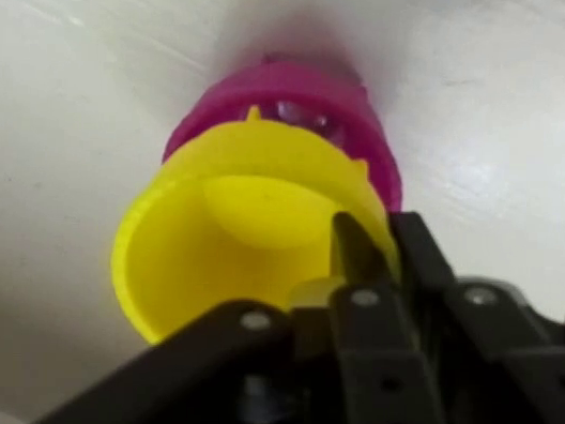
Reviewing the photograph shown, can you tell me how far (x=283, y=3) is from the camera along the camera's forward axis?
192 mm

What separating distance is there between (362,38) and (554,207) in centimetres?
7.2

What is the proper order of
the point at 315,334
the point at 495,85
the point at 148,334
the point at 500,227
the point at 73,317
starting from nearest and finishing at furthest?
1. the point at 315,334
2. the point at 148,334
3. the point at 495,85
4. the point at 500,227
5. the point at 73,317

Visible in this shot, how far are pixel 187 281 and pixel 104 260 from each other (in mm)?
80

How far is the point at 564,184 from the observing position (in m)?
0.214

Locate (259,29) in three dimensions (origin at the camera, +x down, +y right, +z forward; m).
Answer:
(-0.046, -0.006, 0.197)

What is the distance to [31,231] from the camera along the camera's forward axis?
249 millimetres

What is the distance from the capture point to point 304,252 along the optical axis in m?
0.191

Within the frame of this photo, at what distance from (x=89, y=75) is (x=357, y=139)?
80mm

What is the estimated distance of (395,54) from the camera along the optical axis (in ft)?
0.644

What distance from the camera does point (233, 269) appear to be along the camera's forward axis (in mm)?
188

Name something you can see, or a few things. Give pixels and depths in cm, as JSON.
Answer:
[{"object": "yellow cup", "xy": [225, 242], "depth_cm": 18.8}]

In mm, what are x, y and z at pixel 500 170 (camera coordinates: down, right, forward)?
(-11, 58, 213)

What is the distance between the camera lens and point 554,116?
202 mm

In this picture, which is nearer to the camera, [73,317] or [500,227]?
[500,227]

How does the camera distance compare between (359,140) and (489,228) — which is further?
(489,228)

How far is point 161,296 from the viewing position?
174 millimetres

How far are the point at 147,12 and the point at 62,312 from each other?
11.9 centimetres
